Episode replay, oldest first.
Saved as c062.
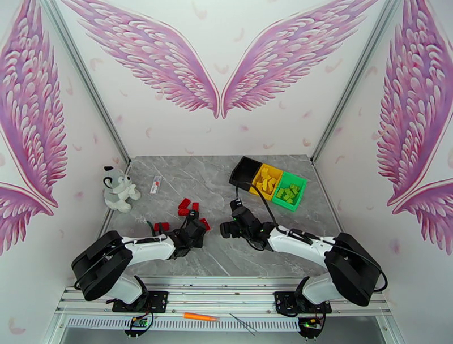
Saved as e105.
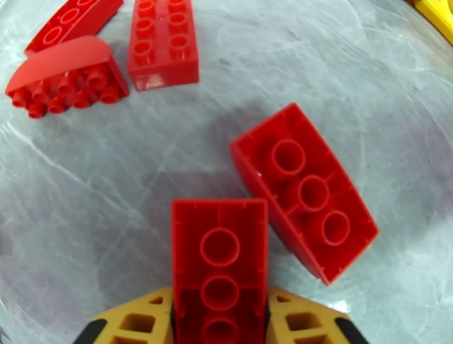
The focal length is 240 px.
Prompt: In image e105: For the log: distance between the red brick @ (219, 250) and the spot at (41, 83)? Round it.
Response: Straight line: 0.10 m.

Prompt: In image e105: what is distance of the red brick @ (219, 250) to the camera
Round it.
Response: 0.08 m from the camera.

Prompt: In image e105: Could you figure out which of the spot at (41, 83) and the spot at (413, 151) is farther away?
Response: The spot at (413, 151) is the farther one.

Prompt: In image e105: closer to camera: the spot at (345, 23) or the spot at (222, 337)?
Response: Looks like the spot at (222, 337).

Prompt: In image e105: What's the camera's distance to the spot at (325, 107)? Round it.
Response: 0.12 m.

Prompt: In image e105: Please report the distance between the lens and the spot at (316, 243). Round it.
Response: Roughly 0.08 m from the viewpoint.

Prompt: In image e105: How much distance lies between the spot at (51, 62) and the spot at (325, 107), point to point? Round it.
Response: Roughly 0.14 m.

